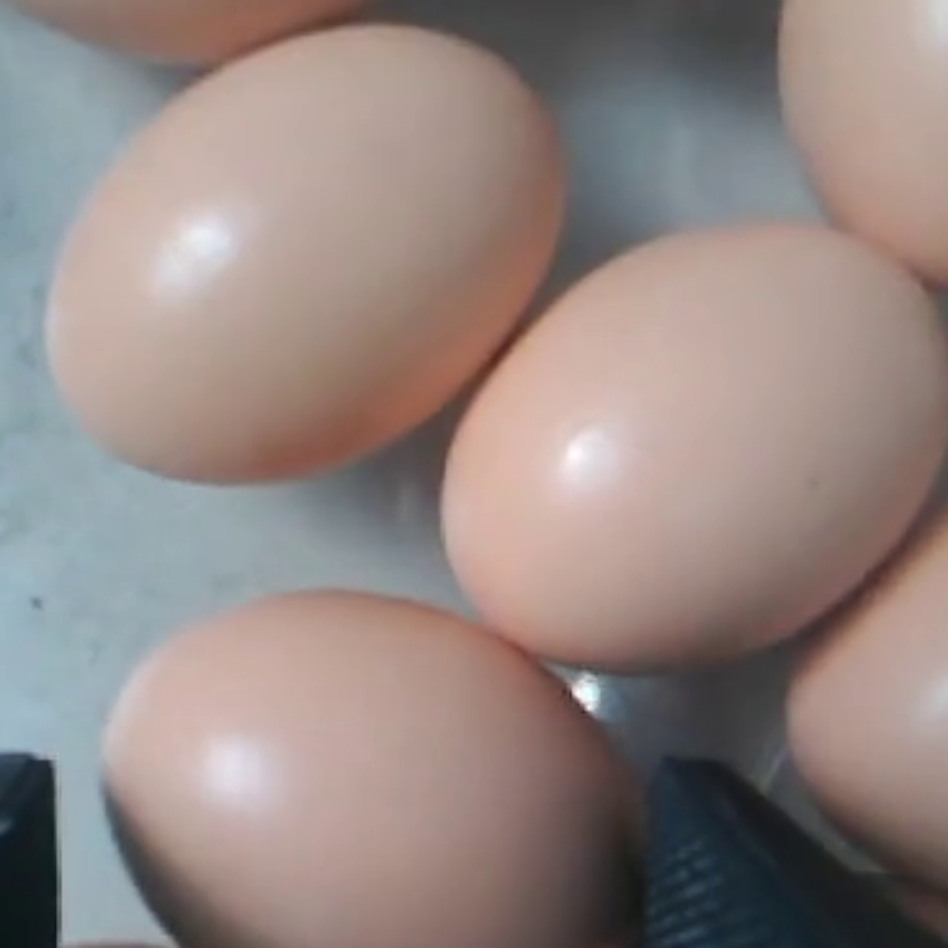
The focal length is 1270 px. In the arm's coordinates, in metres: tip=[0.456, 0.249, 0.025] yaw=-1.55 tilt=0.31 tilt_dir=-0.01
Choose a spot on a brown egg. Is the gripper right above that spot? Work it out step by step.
Brown egg: at (374, 817)
Where the gripper would land: (360, 844)
Gap right in the image ≈ 0.001 m
Gap up in the image ≈ 0.006 m
Image right, in the arm's axes = (cos(yaw), sin(yaw)) = (cos(-1.55), sin(-1.55)) = (0.021, -1.000)
Image up, in the arm's axes = (-sin(yaw), cos(yaw)) = (1.000, 0.021)
Move = gap right * image right + gap up * image up = 0.001 * (0.021, -1.000) + 0.006 * (1.000, 0.021) = (0.006, -0.001) m
New position = tip + move = (0.456, 0.249) + (0.006, -0.001) = (0.462, 0.248) m
Length of the move = sqrt(0.006^2 + (-0.001)^2) = 0.006 m
Lined up (within 0.02 m)? 0.006 < 0.02, so yes
